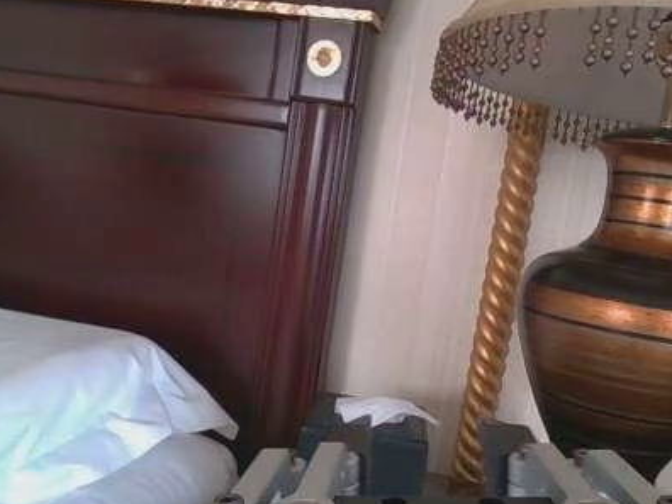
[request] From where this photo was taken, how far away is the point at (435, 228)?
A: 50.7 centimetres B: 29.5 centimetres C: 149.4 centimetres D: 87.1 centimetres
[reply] D: 87.1 centimetres
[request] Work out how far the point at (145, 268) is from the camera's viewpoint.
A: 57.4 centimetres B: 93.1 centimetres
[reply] B: 93.1 centimetres
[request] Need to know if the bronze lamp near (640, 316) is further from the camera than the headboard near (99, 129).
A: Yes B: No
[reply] B: No
